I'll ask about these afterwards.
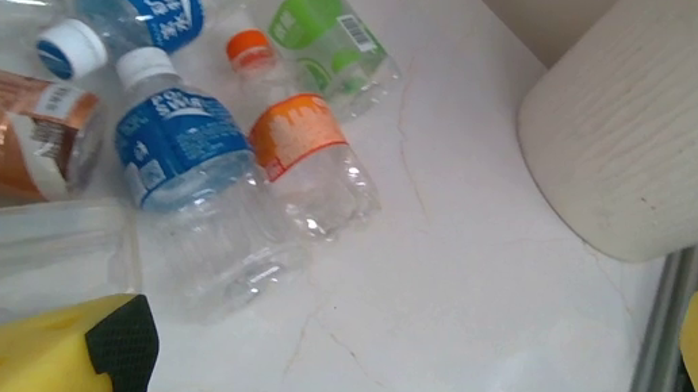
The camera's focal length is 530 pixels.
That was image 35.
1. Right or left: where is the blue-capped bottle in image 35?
left
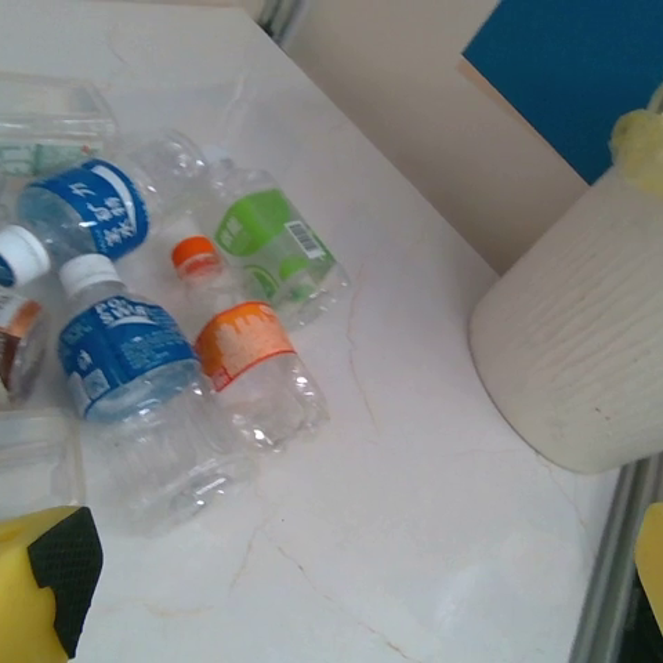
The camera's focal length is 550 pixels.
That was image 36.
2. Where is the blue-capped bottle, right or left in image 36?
left
